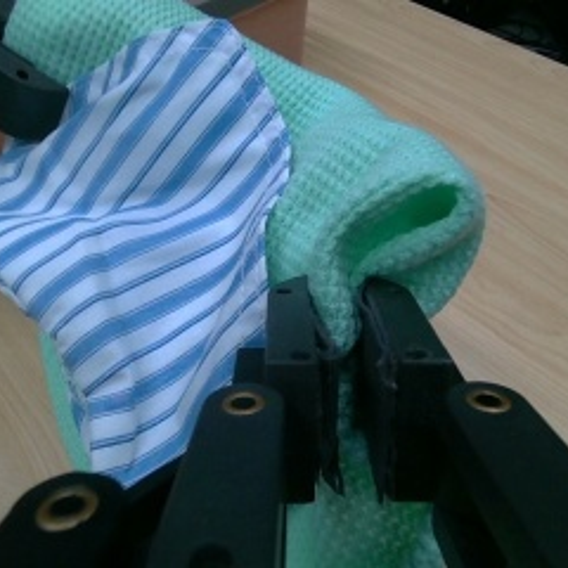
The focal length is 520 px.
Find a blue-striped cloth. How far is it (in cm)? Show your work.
Pixel: (107, 218)
Edge pixels: (41, 324), (289, 159)
Span in the image = √((289 − 41)² + (324 − 159)²) = 298 px
Actual span ≈ 6.3 cm
Distance from the camera = focal length × actual span ÷ span in the image = 520 × 6.3 ÷ 298 = 11.0 cm
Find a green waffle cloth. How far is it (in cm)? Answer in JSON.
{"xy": [379, 211], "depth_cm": 9.4}
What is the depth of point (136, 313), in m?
0.105
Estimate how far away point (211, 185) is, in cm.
12.1
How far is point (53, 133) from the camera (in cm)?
14.1
